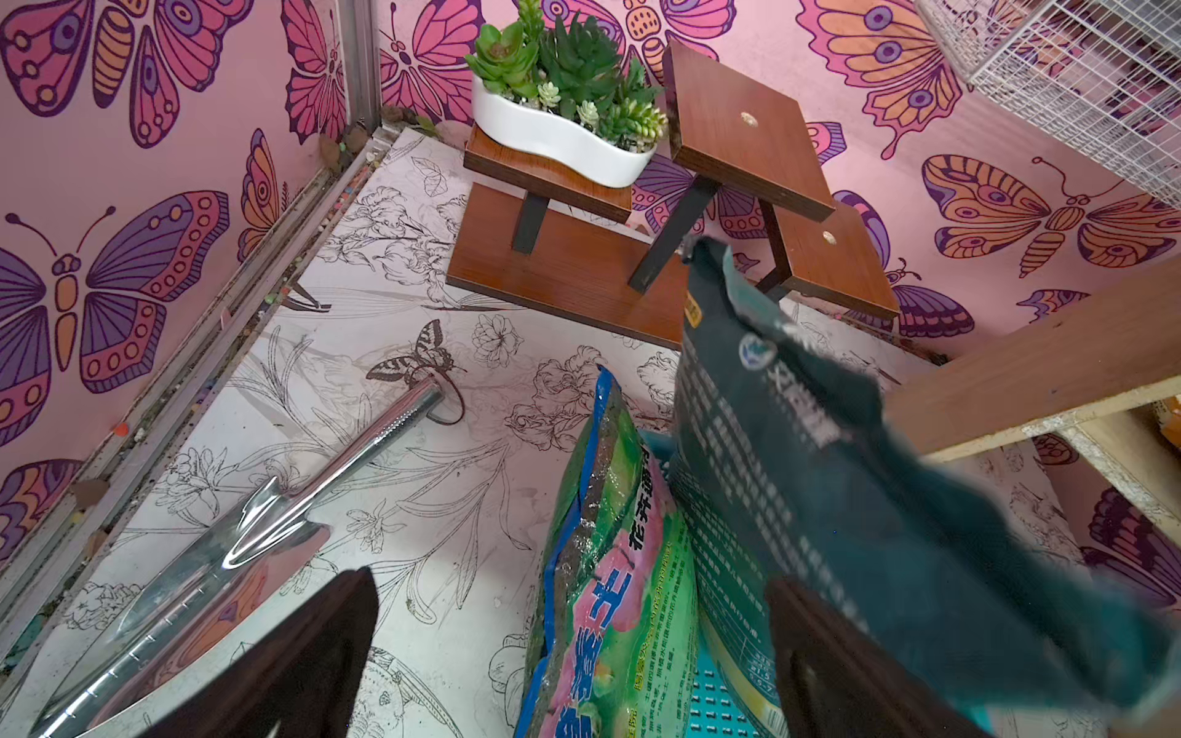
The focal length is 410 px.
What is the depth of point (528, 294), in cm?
46.6
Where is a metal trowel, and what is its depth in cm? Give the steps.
Location: (264, 539)
Edges: (211, 526), (271, 593)
Span in pixels = √((271 − 211)² + (593 − 526)²) = 90 px
Physical span ≈ 6.1 cm
Distance = focal length × physical span / span in pixels = 410 × 6.1 / 90 = 27.8 cm
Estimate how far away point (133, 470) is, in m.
0.32
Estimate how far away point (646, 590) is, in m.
0.21
